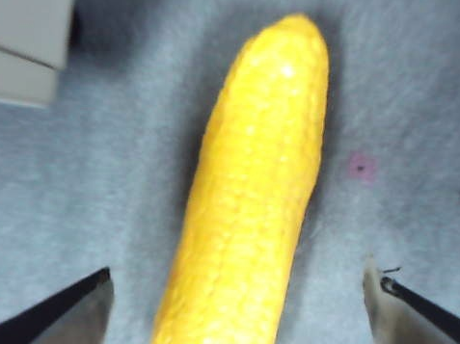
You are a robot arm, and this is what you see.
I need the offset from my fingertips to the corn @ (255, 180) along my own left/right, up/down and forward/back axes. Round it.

0 cm to the right / 3 cm up / 1 cm forward

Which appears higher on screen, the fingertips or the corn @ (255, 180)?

the corn @ (255, 180)

